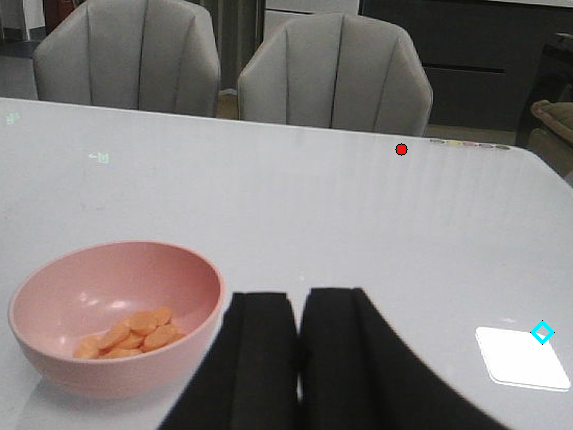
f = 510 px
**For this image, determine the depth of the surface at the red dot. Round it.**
About 33 in.

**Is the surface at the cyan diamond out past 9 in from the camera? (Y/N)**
Y.

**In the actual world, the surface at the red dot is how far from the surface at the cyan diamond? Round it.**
About 18 in.

